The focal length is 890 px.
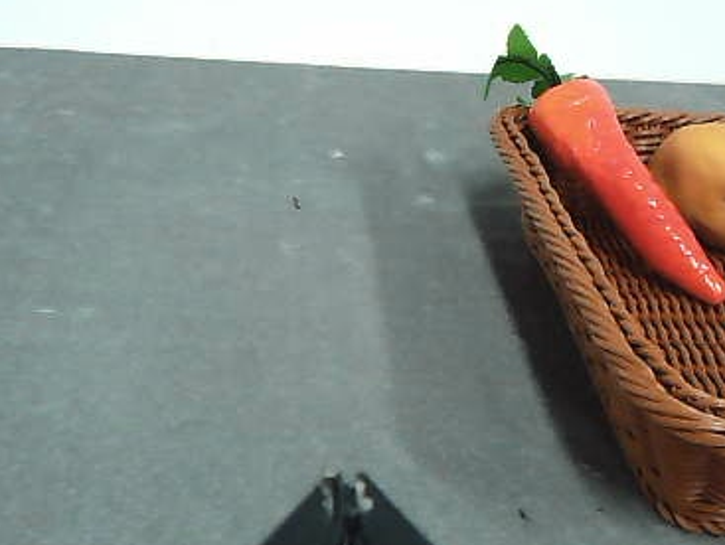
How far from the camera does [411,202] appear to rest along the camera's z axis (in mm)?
517

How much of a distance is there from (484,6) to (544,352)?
0.428m

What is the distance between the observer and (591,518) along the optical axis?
303mm

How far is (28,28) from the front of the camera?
704 mm

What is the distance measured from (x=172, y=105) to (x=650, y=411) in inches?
17.72

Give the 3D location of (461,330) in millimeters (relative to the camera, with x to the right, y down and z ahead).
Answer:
(44, 26, 401)

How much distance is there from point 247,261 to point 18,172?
15.9cm

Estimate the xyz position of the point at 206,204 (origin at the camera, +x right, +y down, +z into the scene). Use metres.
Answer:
(-0.085, -0.037, 0.490)

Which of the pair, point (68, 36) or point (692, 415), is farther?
point (68, 36)

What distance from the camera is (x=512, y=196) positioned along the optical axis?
53.8cm

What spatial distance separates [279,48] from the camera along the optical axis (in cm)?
73.6

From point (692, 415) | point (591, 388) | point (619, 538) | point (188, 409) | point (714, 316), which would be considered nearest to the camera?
point (692, 415)

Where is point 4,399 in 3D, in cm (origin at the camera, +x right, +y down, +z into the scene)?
(-13.2, 4.7, 32.8)

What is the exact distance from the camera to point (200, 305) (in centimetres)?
39.9

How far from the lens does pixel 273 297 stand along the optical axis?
41.2 cm

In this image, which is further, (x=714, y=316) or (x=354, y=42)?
(x=354, y=42)

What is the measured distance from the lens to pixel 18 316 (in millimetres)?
376

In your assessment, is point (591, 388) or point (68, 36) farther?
point (68, 36)

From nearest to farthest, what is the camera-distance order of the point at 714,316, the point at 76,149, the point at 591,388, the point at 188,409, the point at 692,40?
the point at 188,409
the point at 591,388
the point at 714,316
the point at 76,149
the point at 692,40

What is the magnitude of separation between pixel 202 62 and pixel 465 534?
0.523 m

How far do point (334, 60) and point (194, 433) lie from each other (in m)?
0.485

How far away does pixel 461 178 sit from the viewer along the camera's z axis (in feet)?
1.826

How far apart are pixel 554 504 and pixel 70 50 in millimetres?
565
